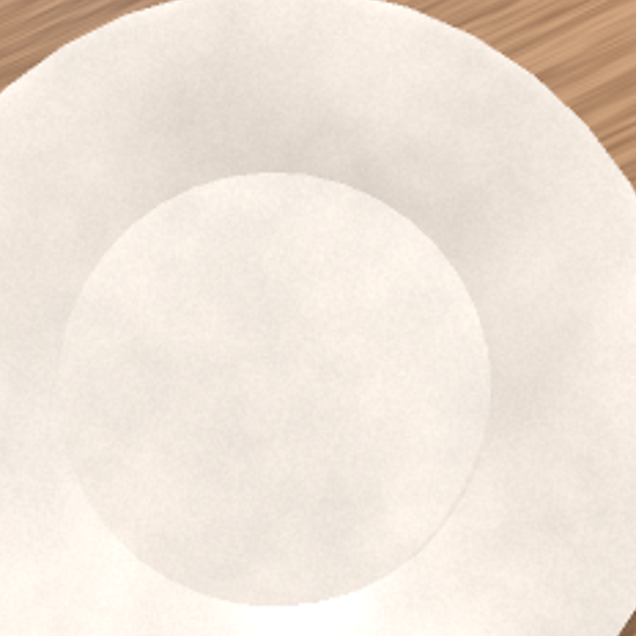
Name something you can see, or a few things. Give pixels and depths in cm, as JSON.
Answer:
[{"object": "plate", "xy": [278, 393], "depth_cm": 21.9}]

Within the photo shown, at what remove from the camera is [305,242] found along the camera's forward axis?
21.8 centimetres

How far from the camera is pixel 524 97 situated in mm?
205

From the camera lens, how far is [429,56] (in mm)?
205

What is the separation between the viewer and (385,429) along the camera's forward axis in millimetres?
221
